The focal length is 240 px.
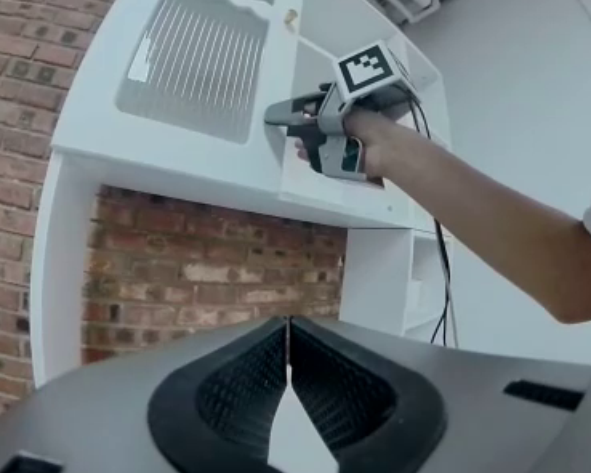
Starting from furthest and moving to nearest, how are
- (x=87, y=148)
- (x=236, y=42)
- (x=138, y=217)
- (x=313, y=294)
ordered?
(x=313, y=294) → (x=138, y=217) → (x=236, y=42) → (x=87, y=148)

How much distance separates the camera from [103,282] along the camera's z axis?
1.550 feet

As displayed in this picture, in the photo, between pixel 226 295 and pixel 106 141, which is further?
pixel 226 295

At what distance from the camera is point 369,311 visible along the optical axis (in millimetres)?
685

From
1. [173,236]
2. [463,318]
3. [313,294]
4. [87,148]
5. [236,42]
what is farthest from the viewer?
[463,318]

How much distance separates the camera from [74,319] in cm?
35.2

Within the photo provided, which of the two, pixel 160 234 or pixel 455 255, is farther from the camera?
pixel 455 255

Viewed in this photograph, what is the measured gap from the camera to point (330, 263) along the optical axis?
2.854 feet

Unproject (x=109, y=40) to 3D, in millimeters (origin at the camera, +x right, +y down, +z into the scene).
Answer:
(-237, -239, 196)

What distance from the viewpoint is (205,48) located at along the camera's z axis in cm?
27.2

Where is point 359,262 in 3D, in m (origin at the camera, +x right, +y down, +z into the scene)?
(0.194, 0.080, 0.730)

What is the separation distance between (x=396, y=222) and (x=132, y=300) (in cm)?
66.5

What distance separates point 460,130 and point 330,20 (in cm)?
88.9

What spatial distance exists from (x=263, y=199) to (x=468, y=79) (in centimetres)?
137.1

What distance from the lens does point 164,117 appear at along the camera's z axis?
254mm

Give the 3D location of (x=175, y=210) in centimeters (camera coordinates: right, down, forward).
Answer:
(-29.8, -5.8, 55.8)

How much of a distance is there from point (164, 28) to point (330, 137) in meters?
0.28

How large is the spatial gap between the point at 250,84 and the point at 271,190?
0.543 feet

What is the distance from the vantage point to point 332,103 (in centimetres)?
23.9

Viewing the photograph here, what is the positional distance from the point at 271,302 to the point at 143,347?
1.233 ft

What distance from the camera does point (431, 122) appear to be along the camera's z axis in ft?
2.66

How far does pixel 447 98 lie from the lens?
1.08 meters

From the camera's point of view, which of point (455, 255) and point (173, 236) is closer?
point (173, 236)
